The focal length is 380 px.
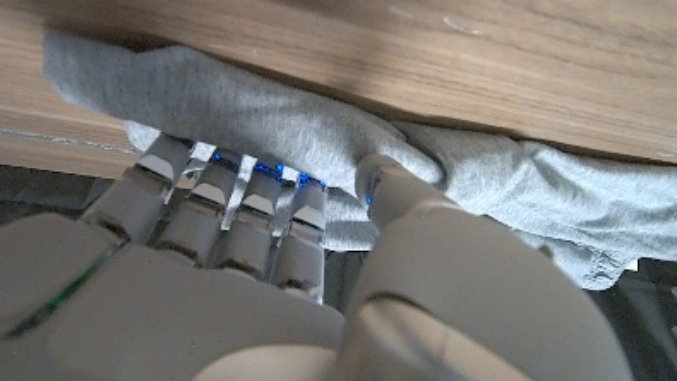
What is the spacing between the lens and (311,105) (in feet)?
0.427

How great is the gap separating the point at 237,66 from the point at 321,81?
0.120 ft

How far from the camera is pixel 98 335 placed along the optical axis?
0.056 metres

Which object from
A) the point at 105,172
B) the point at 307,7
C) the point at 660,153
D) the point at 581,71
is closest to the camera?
the point at 307,7

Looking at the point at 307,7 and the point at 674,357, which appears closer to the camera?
the point at 307,7

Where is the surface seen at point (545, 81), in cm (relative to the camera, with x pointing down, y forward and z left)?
(-3.7, 15.3, -7.3)

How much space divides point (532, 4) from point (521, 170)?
0.087m

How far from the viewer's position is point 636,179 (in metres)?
0.224

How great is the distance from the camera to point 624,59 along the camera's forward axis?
0.136 meters

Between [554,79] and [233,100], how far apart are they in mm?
115

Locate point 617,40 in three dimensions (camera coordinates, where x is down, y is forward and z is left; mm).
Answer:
(-41, 125, -79)

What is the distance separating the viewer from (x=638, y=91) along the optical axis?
0.158 meters

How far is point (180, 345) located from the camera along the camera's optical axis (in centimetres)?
6.0

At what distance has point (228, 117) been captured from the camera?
4.74 inches

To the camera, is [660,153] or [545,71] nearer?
[545,71]

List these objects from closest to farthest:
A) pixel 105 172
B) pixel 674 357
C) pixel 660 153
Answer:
pixel 660 153 → pixel 105 172 → pixel 674 357

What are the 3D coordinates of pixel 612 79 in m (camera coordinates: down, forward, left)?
(-0.036, 0.150, -0.092)

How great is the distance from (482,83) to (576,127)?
6.7 centimetres

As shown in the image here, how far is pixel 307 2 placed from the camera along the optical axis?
0.107 meters

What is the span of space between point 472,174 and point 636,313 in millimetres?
969

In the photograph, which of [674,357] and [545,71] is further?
[674,357]

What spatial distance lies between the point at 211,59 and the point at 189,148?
1.15 inches

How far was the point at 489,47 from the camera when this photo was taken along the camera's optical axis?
0.130 meters
